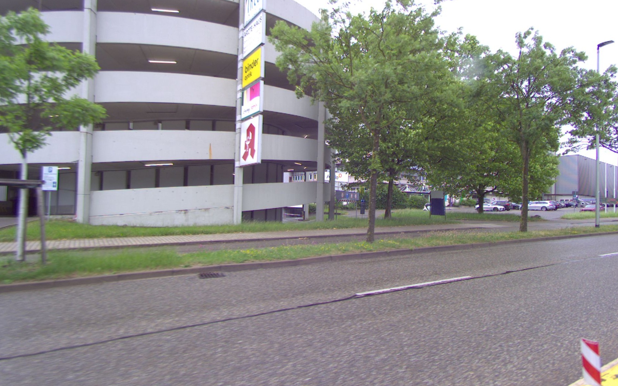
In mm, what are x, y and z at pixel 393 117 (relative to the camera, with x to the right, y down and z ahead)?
(2904, -2502, 11432)

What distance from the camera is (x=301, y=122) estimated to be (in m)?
26.4

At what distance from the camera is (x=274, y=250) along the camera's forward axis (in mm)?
9300

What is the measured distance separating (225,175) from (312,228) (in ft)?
28.5

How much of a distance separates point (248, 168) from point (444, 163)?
45.4ft

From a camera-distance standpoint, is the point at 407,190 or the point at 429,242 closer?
the point at 429,242

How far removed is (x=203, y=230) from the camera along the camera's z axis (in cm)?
1555

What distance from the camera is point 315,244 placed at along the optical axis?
1027cm

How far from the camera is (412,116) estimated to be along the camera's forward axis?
1150cm

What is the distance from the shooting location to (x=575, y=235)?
14737mm

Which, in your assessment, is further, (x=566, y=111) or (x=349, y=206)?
(x=349, y=206)

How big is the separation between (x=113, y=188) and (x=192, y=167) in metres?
5.80

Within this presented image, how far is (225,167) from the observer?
23.4 m

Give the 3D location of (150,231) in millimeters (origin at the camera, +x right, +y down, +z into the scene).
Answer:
(-6747, 1594, 14485)

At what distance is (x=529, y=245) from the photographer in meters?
11.5

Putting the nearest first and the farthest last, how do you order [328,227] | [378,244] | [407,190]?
[378,244], [328,227], [407,190]

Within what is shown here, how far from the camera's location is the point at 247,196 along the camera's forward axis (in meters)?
19.7

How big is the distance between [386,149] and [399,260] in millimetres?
11111

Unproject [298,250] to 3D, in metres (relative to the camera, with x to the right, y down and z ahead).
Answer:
(-0.27, 1.53, 9.36)

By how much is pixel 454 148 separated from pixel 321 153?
29.5 feet

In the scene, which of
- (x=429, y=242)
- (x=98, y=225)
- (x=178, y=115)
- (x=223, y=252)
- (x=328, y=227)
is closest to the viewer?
(x=223, y=252)

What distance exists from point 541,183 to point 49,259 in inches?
1290
